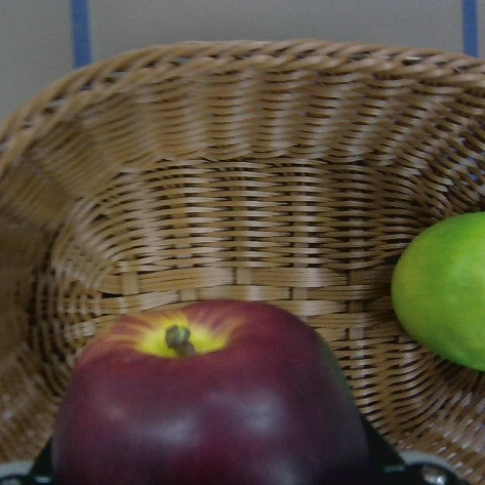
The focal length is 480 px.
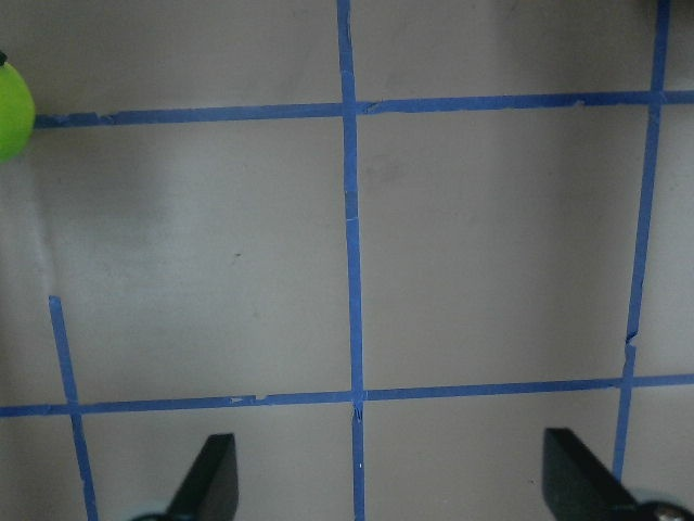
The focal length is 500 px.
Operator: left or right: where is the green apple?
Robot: left
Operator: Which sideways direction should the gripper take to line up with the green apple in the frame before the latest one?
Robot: right
